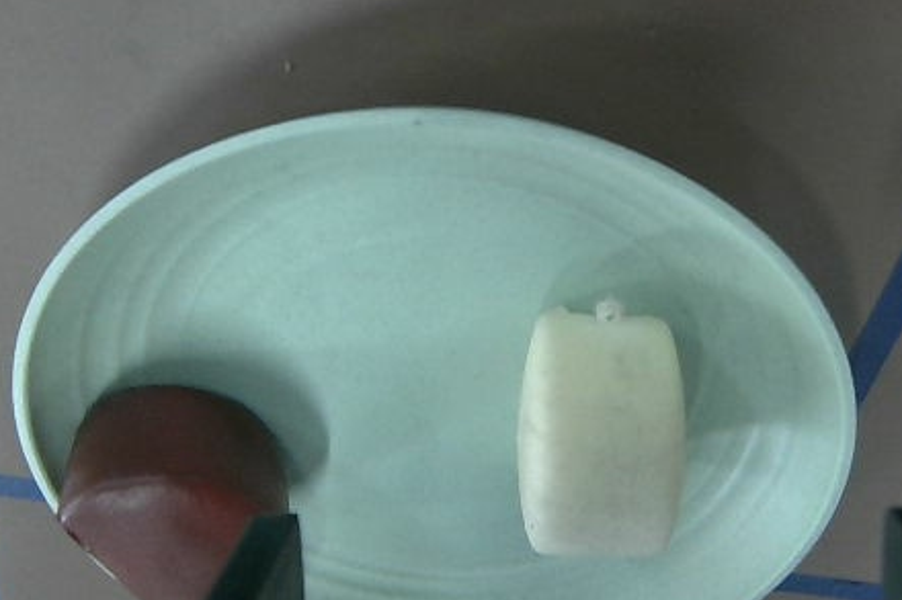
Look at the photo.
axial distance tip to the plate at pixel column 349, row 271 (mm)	68
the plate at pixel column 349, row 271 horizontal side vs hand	left
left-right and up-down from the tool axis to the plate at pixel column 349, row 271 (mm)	left: 51, then up: 32
